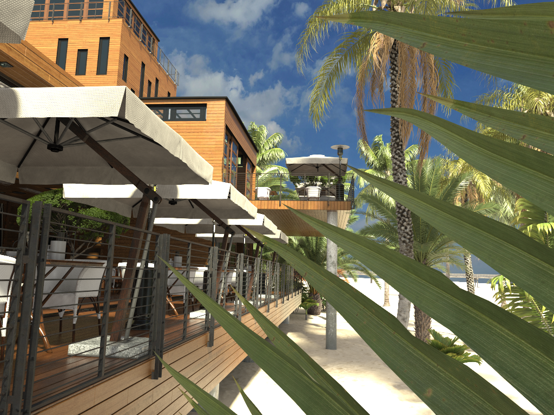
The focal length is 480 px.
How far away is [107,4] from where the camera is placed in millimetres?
29466

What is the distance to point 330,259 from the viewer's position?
17.0 m

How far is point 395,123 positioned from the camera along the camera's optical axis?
45.1ft

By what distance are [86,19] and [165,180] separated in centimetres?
2663

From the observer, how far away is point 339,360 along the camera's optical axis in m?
14.3

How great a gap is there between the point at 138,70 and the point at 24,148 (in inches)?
1052

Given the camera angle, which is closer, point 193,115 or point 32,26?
point 193,115

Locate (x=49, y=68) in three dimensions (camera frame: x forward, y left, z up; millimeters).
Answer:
(6044, 2866, 1640)

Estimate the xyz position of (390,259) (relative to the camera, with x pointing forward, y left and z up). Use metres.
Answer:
(0.20, -0.05, -0.02)

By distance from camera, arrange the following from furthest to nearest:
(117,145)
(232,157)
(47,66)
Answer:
(232,157) → (47,66) → (117,145)

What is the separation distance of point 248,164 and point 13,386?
21.3 m

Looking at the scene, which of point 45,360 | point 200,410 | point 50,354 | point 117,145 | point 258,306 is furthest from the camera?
point 258,306

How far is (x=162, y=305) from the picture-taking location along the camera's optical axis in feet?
12.7

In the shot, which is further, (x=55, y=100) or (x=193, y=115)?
(x=193, y=115)

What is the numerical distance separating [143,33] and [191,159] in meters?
33.2

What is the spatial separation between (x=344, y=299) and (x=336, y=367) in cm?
1376

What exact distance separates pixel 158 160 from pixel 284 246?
5.35m

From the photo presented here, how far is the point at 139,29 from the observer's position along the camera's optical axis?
33.8m

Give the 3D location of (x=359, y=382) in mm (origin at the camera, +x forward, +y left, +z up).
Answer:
(11197, -1926, -4299)

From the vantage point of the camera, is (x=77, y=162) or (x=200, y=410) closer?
(x=200, y=410)

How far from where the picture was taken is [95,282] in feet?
16.0

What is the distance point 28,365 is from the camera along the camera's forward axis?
7.20 ft

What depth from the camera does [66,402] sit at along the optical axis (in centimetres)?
257
